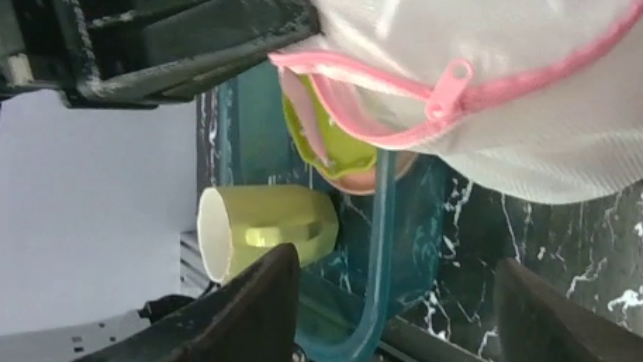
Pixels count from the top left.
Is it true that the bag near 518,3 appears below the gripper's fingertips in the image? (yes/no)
No.
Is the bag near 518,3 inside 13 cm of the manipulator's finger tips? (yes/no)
Yes.
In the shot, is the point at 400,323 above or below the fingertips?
Below.
